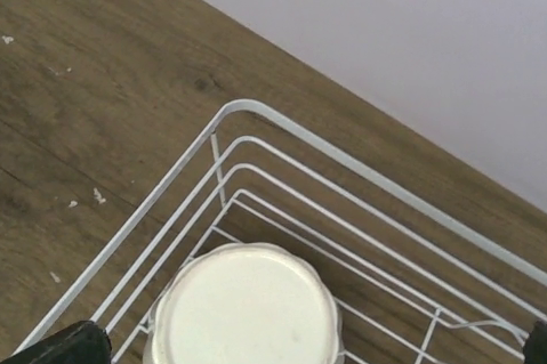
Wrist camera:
**Looking at the image, are the gripper's fingertips to the left or to the right of the small white scallop-edged bowl located at column 242, row 355?**
right

**So in this frame, is the gripper off to the left or the right of the rack located at column 258, row 178?**
right

**In the image, to move the small white scallop-edged bowl located at column 242, row 355 to the rack located at column 258, row 178, is the direction down or up?**
up

